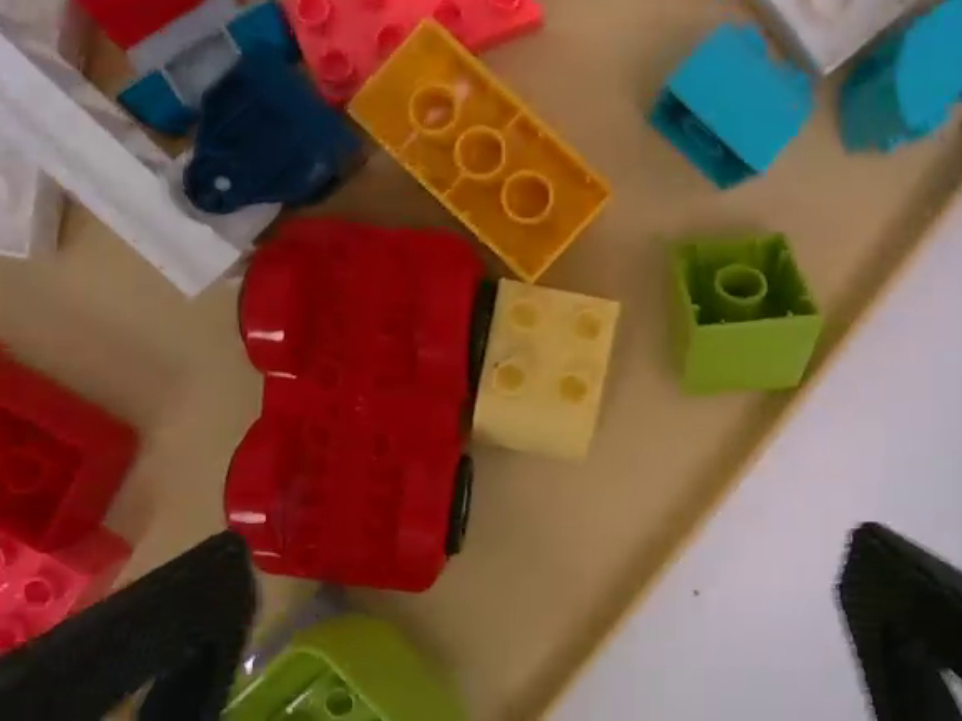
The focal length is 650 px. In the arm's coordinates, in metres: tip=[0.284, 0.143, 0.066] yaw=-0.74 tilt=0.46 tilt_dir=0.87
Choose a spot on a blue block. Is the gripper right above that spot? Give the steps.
Blue block: at (733, 107)
Going straight down, the gripper lands at: (554, 457)
Gap right in the picture ~ 0.044 m
Gap up in the picture ~ 0.089 m
Picture right, in the arm's axes = (cos(yaw), sin(yaw)) = (cos(-0.74), sin(-0.74)) = (0.738, -0.674)
Picture up, in the arm's axes = (-sin(yaw), cos(yaw)) = (0.674, 0.738)
Move = gap right * picture right + gap up * picture up = 0.044 * (0.738, -0.674) + 0.089 * (0.674, 0.738) = (0.092, 0.036) m
New position = tip + move = (0.284, 0.143) + (0.092, 0.036) = (0.376, 0.179) m
Length of the move = sqrt(0.092**2 + 0.036**2) = 0.099 m
Lined up (within 0.02 m)? 0.099 >= 0.02, so no
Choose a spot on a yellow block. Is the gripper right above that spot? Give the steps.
Yellow block: at (467, 138)
Going straight down, the gripper lands at: (554, 457)
Gap right in the picture ~ -0.021 m
Gap up in the picture ~ 0.084 m
Picture right, in the arm's axes = (cos(yaw), sin(yaw)) = (cos(-0.74), sin(-0.74)) = (0.738, -0.674)
Picture up, in the arm's axes = (-sin(yaw), cos(yaw)) = (0.674, 0.738)
Move = gap right * picture right + gap up * picture up = -0.021 * (0.738, -0.674) + 0.084 * (0.674, 0.738) = (0.041, 0.076) m
New position = tip + move = (0.284, 0.143) + (0.041, 0.076) = (0.325, 0.219) m
Length of the move = sqrt(0.041**2 + 0.076**2) = 0.086 m
Lined up (within 0.02 m)? 0.086 >= 0.02, so no
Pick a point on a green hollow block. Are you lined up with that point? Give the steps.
Green hollow block: at (748, 323)
Going straight down, the gripper lands at: (554, 457)
Gap right in the picture ~ 0.048 m
Gap up in the picture ~ 0.036 m
Picture right, in the arm's axes = (cos(yaw), sin(yaw)) = (cos(-0.74), sin(-0.74)) = (0.738, -0.674)
Picture up, in the arm's axes = (-sin(yaw), cos(yaw)) = (0.674, 0.738)
Move = gap right * picture right + gap up * picture up = 0.048 * (0.738, -0.674) + 0.036 * (0.674, 0.738) = (0.060, -0.006) m
New position = tip + move = (0.284, 0.143) + (0.060, -0.006) = (0.344, 0.137) m
Length of the move = sqrt(0.060**2 + (-0.006)**2) = 0.060 m
Lined up (within 0.02 m)? 0.060 >= 0.02, so no
